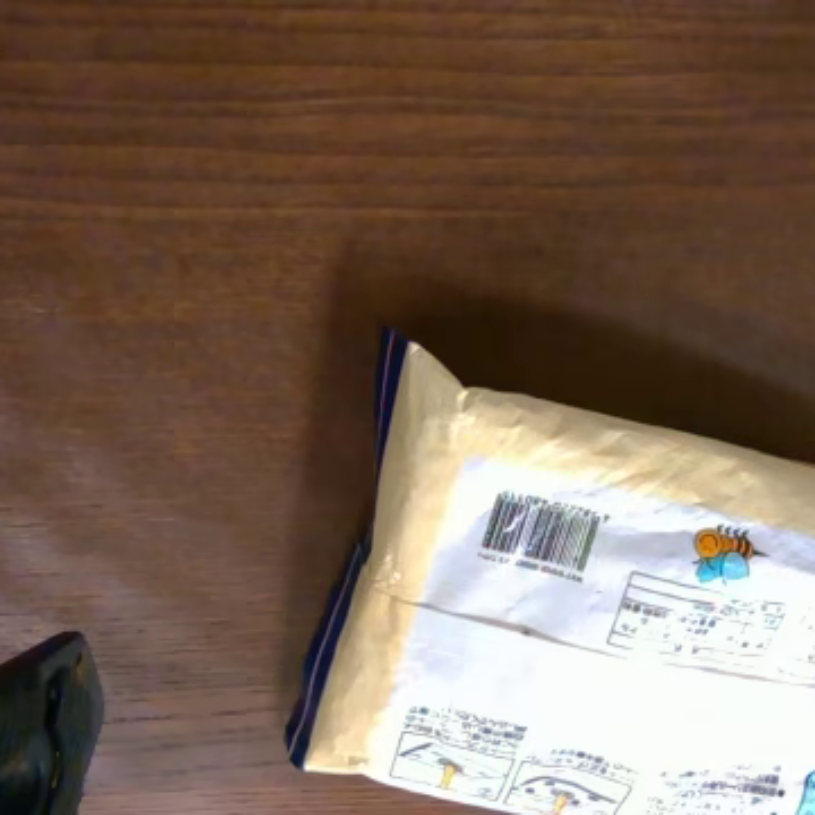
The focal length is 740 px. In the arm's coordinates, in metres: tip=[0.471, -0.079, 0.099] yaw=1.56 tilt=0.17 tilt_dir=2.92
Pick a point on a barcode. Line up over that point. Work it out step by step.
Barcode: pixel (542, 530)
Going straight down, the gripper lands at: (452, 466)
Error right in the picture ≈ 0.020 m
Error up in the picture ≈ -0.016 m
Picture right, in the arm's axes = (cos(yaw), sin(yaw)) = (cos(1.56), sin(1.56)) = (0.011, 1.000)
Picture up, in the arm's axes = (-sin(yaw), cos(yaw)) = (-1.000, 0.011)
Move = error right * picture right + error up * picture up = 0.020 * (0.011, 1.000) + (-0.016) * (-1.000, 0.011) = (0.016, 0.020) m
New position = tip + move = (0.471, -0.079) + (0.016, 0.020) = (0.487, -0.059) m
Length of the move = sqrt(0.016^2 + 0.020^2) = 0.026 m
Lined up before the move (within 0.02 m)? 0.026 >= 0.02, so no
